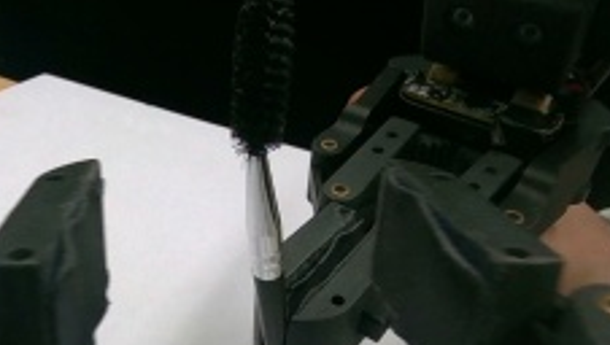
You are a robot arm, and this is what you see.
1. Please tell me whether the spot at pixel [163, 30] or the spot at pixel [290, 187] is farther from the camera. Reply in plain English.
The spot at pixel [163, 30] is deeper.
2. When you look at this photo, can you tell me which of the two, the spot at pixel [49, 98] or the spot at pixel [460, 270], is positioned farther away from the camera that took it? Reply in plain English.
The spot at pixel [49, 98].
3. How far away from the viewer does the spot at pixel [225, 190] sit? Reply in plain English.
About 46.0 cm.
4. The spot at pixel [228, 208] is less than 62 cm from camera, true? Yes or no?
yes
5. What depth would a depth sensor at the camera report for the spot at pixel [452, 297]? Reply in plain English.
Roughly 8.9 cm.
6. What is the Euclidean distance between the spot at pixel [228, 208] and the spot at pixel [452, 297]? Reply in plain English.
Roughly 35.3 cm.
